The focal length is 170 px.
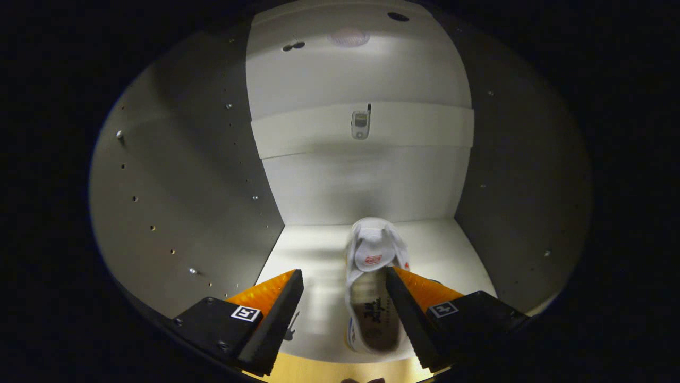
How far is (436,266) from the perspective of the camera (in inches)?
8.43

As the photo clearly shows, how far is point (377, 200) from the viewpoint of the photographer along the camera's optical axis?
295mm

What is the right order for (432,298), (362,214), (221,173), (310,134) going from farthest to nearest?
(362,214)
(310,134)
(221,173)
(432,298)

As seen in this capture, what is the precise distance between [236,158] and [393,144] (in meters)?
0.223

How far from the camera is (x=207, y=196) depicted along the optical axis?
0.147 metres

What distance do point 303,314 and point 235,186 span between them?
20.7 centimetres

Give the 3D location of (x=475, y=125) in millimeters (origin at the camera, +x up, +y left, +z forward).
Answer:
(130, -205, 191)

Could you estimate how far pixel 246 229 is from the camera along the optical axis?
0.215 metres

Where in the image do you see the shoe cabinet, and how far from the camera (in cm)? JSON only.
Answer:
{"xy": [202, 175], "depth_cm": 13.7}

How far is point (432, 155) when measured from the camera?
0.238m

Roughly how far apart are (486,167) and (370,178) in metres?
0.188

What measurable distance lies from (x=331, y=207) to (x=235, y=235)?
175 mm

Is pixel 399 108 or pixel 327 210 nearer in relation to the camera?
pixel 399 108

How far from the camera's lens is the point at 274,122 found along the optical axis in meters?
0.224

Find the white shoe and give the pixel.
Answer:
(371, 266)

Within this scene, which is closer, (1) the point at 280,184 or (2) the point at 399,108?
(2) the point at 399,108

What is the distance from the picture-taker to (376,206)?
11.94 inches

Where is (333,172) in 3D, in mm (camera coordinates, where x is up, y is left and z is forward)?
(47, 17, 270)

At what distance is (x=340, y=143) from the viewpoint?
0.793 feet
